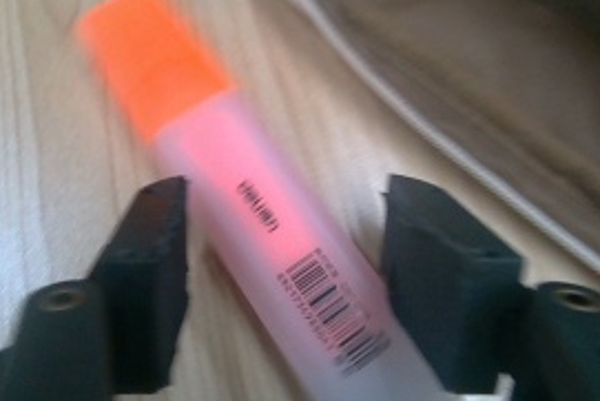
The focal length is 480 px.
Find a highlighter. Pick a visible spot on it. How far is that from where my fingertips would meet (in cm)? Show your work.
Where the fingertips would meet: pixel (283, 213), depth ~ 11.2 cm
Highlighter: pixel (308, 282), depth ~ 9.4 cm
Ahead = object depth - fingertip depth = 9.4 - 11.2 = -1.8 cm
Right of the fingertips ~ 0.4 cm
Down from the fingertips ~ 1.2 cm
Distance = sqrt(ahead**2 + right**2 + down**2) = sqrt((-1.8)**2 + 0.4**2 + 1.2**2) = 2.2 cm
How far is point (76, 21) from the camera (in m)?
0.139
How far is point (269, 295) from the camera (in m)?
0.096
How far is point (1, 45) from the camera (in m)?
0.136
